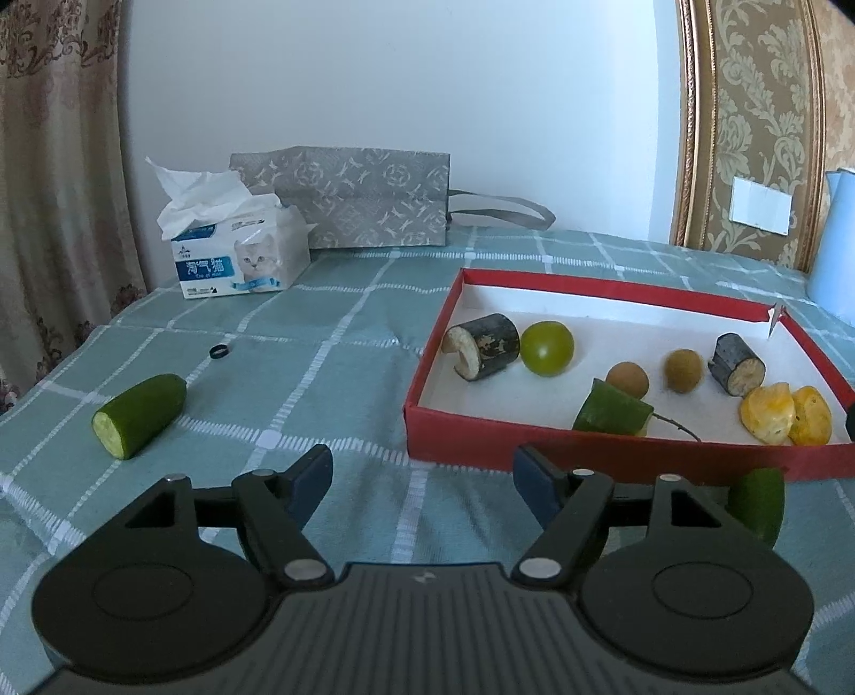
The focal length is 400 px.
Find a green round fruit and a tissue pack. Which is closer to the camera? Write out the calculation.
Green round fruit: at (545, 348), depth: about 23.3 cm
Tissue pack: at (234, 251), depth: about 35.8 cm
Depths: 23.3 < 35.8
Closer: green round fruit
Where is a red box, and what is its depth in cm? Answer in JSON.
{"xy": [588, 459], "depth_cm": 16.7}
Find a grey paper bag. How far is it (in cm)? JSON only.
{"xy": [363, 200], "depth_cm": 46.7}
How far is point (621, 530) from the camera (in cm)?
14.5
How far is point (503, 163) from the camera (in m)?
0.69
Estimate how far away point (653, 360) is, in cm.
26.2
